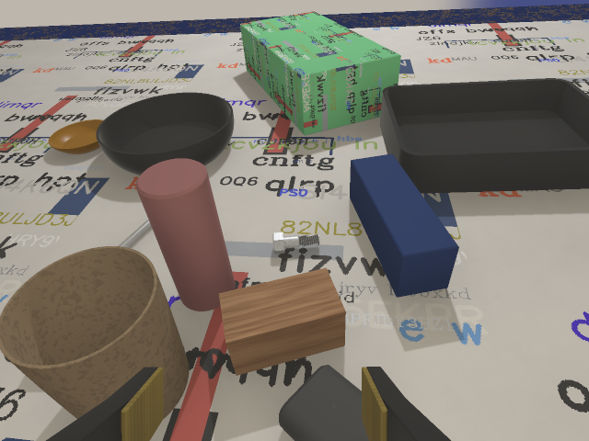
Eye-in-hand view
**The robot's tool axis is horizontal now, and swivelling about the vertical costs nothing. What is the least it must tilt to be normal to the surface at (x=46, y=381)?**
~2°

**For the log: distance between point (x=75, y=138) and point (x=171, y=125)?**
~9.7 cm

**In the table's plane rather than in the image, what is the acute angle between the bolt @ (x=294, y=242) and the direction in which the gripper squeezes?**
~3°

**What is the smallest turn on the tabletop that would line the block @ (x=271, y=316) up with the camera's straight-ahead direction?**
~79°

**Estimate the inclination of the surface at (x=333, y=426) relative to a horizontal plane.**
~0°

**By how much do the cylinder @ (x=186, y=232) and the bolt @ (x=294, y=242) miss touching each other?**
~3.1 cm

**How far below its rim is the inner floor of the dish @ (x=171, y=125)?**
~2.8 cm

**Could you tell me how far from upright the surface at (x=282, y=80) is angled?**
~0°

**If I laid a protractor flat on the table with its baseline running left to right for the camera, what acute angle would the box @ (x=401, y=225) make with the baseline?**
~80°

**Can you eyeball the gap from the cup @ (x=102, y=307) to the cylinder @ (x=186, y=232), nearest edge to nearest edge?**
~1.7 cm

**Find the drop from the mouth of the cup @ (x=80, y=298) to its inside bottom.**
~6.4 cm

